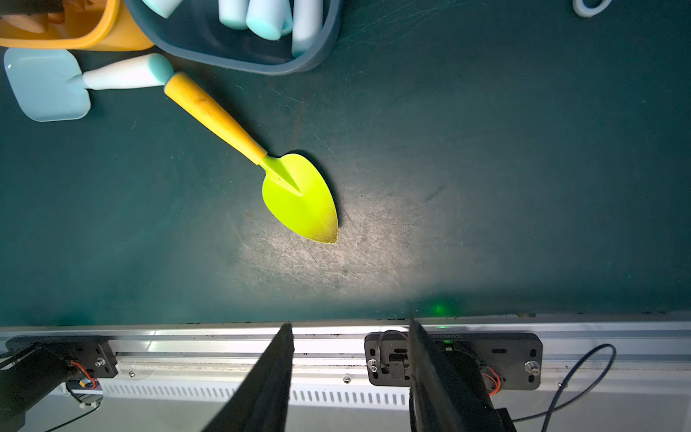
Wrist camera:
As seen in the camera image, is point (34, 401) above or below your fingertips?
below

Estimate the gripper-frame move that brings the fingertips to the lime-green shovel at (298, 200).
5.7 cm left, then 2.7 cm down, then 17.9 cm forward

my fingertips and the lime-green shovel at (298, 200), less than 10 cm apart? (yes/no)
no

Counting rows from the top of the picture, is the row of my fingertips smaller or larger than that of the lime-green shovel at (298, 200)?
larger

